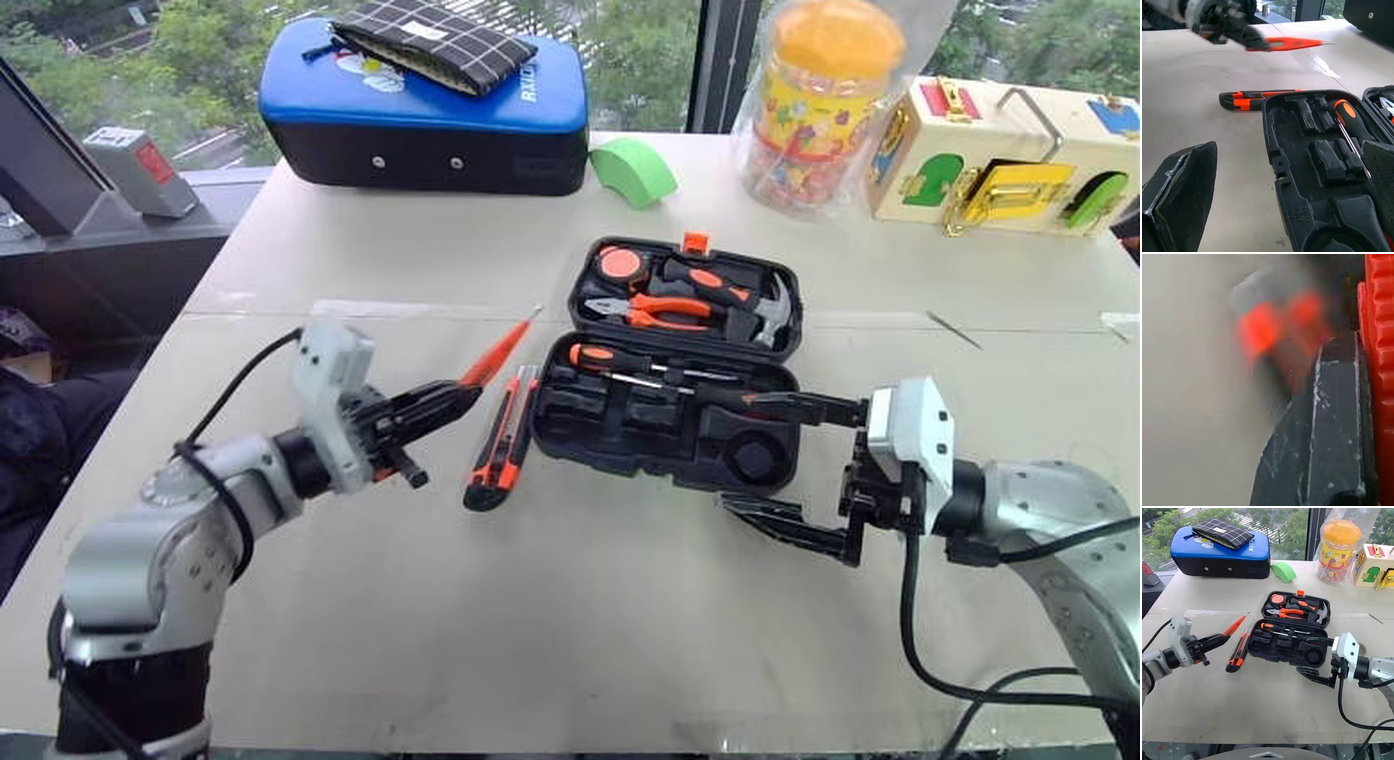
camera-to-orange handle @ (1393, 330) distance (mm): 82
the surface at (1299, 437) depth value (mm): 66
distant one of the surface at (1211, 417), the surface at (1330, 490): surface at (1211, 417)
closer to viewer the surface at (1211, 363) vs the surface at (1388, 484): surface at (1388, 484)
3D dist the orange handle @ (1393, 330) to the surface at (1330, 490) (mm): 35
